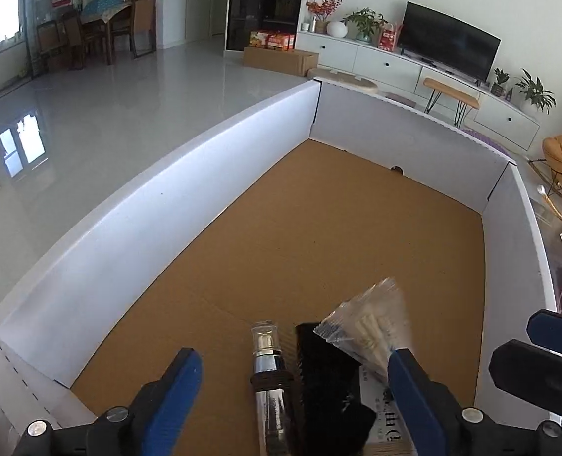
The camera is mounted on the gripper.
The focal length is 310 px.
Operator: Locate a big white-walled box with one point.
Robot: (x=140, y=238)
